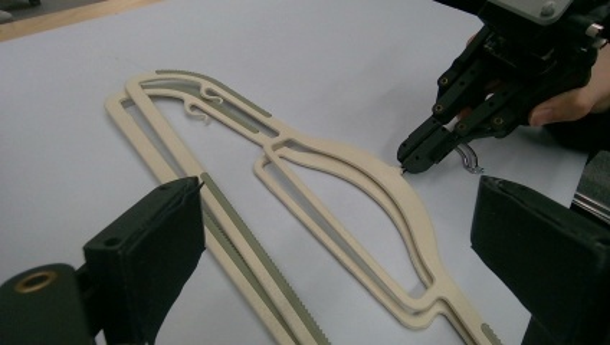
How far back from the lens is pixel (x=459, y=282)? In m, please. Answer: Roughly 0.188 m.
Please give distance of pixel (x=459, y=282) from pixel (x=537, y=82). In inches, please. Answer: ~5.3 in
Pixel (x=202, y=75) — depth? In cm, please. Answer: Close to 30.3 cm.
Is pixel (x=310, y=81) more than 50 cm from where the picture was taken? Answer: nope
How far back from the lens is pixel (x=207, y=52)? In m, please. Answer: Looks like 0.337 m.
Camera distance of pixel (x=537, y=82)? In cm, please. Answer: I'd say 19.7 cm.
